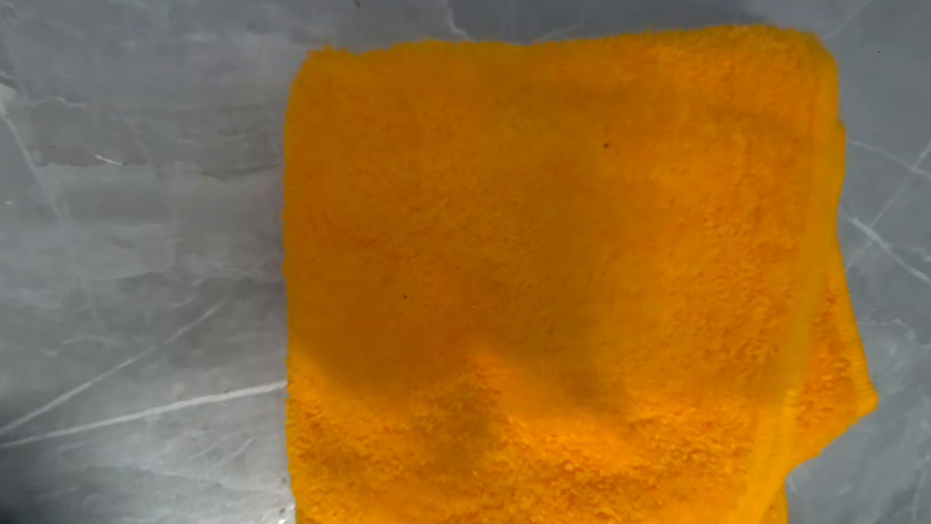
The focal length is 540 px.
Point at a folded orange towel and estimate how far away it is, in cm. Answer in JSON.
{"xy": [556, 292], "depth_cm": 11.6}
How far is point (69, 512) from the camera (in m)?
0.136
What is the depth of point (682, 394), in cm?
12.6
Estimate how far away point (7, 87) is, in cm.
12.2
